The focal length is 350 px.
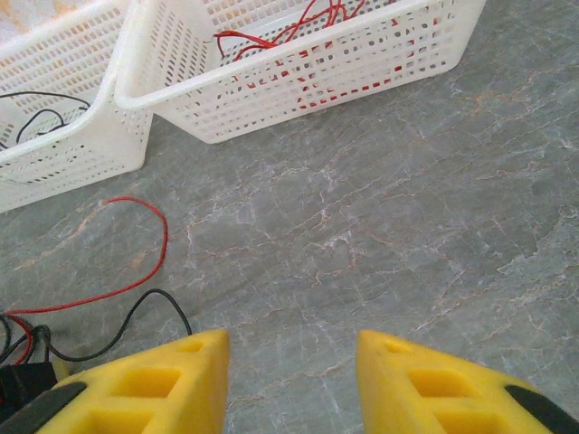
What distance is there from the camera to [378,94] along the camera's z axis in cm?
35.6

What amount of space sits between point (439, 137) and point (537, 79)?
98 mm

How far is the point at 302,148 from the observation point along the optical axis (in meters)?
0.35

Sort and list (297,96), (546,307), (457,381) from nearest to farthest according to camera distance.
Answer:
(457,381) < (546,307) < (297,96)

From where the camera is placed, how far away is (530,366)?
0.680ft

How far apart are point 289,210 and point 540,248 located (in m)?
0.19

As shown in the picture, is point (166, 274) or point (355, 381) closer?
point (355, 381)

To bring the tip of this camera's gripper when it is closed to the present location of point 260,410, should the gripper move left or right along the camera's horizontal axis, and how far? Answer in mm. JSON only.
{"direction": "left", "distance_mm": 24}

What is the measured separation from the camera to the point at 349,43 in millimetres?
273

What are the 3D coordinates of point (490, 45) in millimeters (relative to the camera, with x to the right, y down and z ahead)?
(191, -163, 338)

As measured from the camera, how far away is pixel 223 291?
11.99 inches

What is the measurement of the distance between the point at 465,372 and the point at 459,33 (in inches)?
11.76

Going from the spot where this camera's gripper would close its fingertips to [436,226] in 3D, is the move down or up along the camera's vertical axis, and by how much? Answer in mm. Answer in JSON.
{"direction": "up", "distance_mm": 26}

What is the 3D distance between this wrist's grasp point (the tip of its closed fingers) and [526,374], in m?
0.19

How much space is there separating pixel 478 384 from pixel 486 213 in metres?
0.23

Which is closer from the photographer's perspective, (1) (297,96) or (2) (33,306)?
(1) (297,96)

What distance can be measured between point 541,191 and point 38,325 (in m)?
0.47

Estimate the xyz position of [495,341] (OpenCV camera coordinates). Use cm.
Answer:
(12.7, 8.0, 22.0)

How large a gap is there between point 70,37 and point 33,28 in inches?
2.07

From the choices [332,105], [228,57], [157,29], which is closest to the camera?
[332,105]

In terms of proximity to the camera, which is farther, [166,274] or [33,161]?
[33,161]

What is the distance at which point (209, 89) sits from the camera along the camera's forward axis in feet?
0.98

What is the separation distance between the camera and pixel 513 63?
0.32 meters

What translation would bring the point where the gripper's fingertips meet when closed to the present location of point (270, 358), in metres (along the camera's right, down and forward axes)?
(-0.018, 0.072, 0.169)

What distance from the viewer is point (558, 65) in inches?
11.90

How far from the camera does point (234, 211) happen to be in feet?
1.13

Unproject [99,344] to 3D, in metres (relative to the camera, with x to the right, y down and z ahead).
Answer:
(-0.177, 0.120, 0.321)
